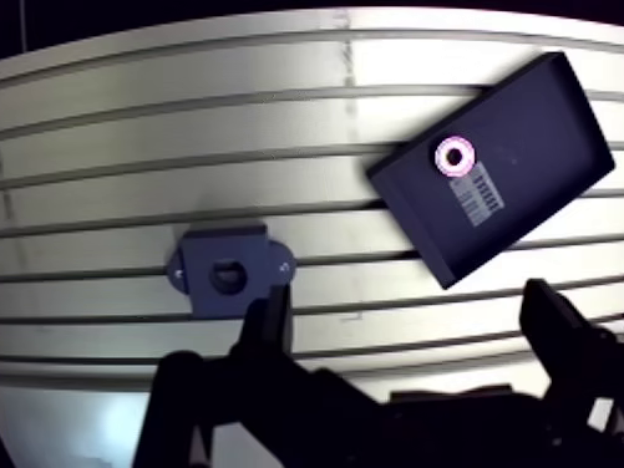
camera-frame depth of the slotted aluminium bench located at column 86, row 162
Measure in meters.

About 0.402 m from the camera.

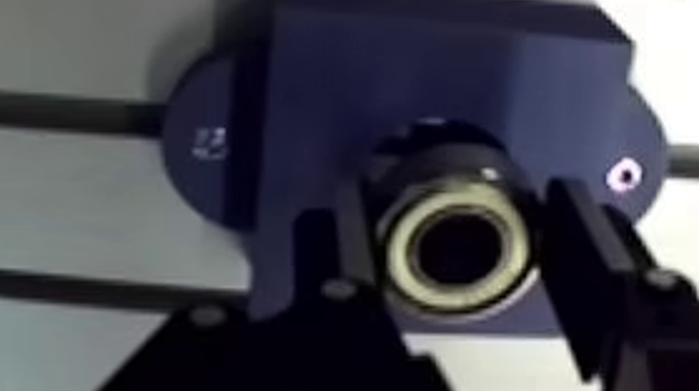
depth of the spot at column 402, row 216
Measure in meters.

About 0.174 m from the camera.

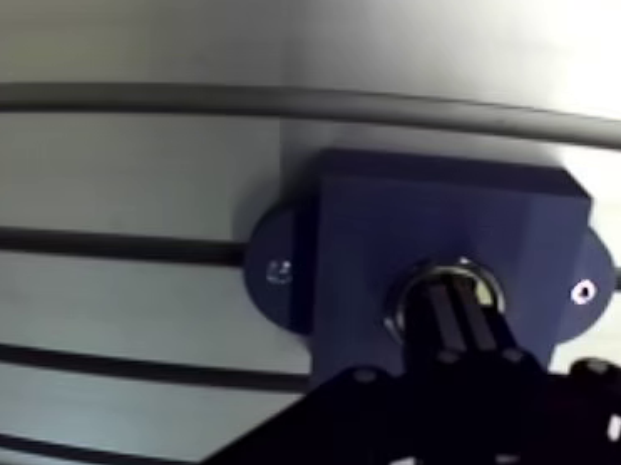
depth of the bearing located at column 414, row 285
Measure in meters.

About 0.175 m from the camera.

